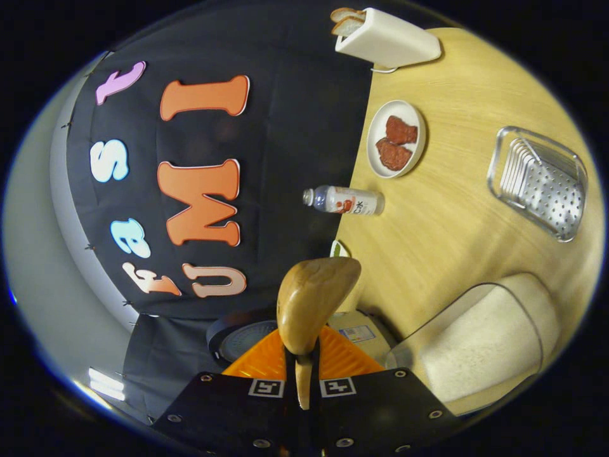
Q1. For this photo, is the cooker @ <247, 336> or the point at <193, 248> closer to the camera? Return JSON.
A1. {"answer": "cooker @ <247, 336>"}

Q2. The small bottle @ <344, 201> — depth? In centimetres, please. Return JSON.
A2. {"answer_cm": 43}

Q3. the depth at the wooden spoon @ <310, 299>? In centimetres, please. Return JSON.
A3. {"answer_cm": 9}

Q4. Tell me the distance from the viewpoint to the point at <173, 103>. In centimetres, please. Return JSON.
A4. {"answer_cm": 41}

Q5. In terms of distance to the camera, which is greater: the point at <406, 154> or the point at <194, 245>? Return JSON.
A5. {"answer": "point at <194, 245>"}

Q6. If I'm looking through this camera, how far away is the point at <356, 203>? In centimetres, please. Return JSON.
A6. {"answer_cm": 43}

